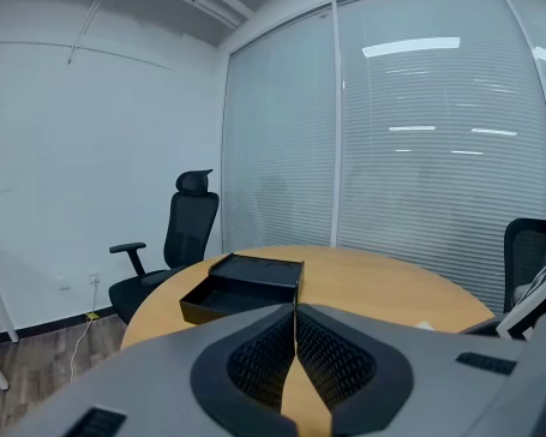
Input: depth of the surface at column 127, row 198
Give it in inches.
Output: approximately 48.6 inches
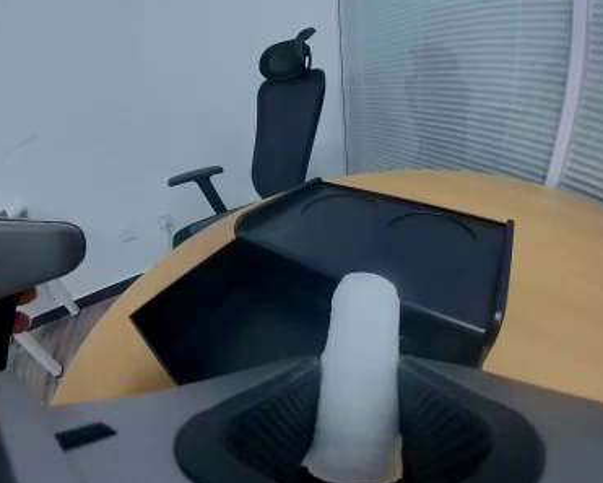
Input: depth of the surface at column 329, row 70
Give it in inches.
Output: approximately 44.6 inches
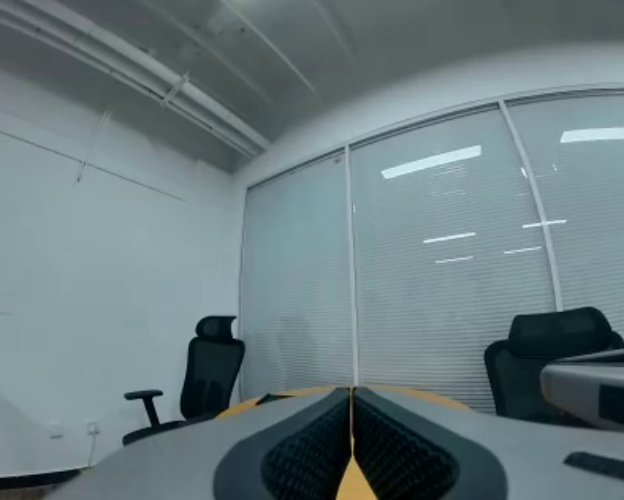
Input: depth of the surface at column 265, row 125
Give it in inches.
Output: approximately 93.8 inches
